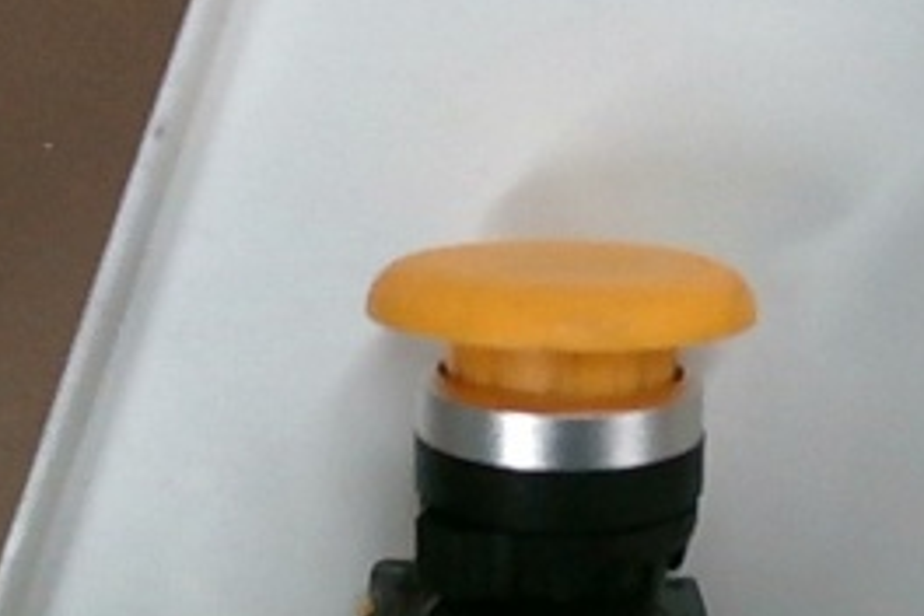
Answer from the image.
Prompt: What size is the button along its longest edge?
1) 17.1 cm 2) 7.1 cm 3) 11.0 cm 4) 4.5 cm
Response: 4) 4.5 cm

